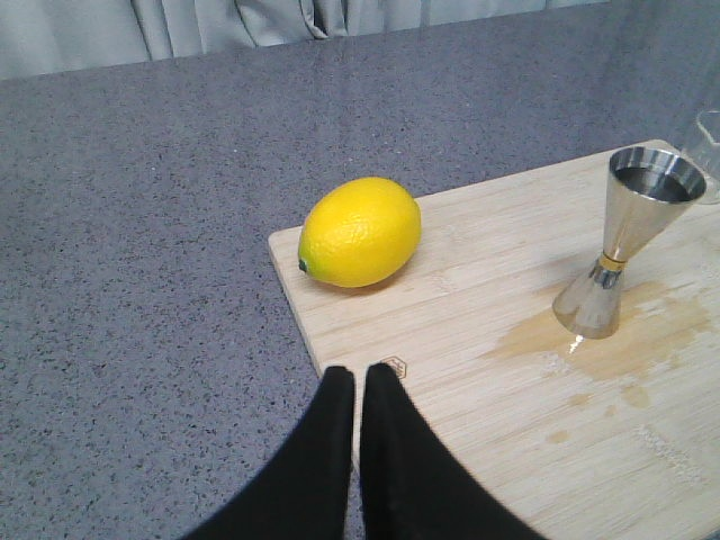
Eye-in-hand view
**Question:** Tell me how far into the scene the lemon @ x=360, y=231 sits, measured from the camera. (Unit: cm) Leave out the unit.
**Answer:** 33.2

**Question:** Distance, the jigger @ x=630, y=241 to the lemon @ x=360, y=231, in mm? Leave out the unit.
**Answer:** 148

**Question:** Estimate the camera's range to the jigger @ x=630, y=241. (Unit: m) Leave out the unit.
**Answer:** 0.300

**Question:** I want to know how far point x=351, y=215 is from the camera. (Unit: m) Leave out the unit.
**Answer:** 0.335

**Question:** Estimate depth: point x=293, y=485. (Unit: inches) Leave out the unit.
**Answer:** 2.8

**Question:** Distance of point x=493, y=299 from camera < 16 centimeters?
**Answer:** no

